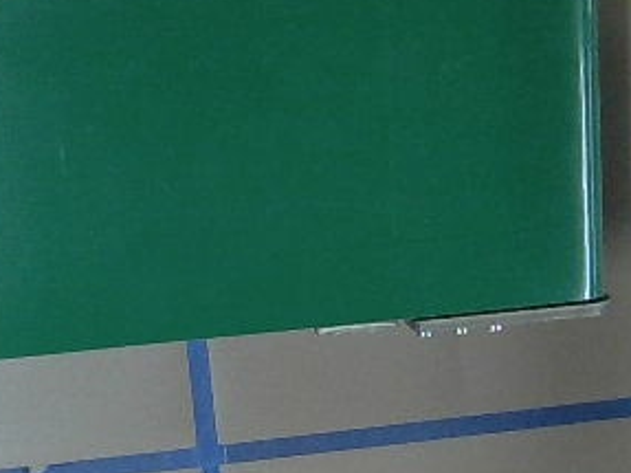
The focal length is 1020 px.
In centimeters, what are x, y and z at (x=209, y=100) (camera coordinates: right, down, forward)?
(-4.1, -5.3, 39.8)

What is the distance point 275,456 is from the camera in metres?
0.49

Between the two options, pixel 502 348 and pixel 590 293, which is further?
pixel 502 348

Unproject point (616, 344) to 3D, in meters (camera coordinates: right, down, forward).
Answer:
(0.142, 0.052, 0.506)

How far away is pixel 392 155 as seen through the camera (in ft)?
1.34

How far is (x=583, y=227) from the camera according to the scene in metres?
0.42

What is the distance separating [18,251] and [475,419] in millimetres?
237

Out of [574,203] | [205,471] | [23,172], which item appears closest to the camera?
[23,172]

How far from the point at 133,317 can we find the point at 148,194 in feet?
0.16

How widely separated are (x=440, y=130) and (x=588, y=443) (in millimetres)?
192

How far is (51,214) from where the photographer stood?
1.296 ft

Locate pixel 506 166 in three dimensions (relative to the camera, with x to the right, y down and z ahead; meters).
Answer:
(0.074, -0.027, 0.416)

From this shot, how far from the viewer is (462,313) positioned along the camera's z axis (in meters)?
0.42

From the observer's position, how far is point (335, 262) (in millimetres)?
411

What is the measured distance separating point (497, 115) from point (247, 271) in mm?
114

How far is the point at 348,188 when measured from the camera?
40.9 centimetres

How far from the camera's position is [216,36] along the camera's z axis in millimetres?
396

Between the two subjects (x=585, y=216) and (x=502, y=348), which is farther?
(x=502, y=348)

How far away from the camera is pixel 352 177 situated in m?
0.41

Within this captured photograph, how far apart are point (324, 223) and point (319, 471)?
0.15 meters

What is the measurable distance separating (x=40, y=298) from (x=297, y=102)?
127mm

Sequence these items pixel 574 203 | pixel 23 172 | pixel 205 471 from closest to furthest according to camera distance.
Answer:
pixel 23 172
pixel 574 203
pixel 205 471

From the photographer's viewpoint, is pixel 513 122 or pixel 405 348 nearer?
pixel 513 122
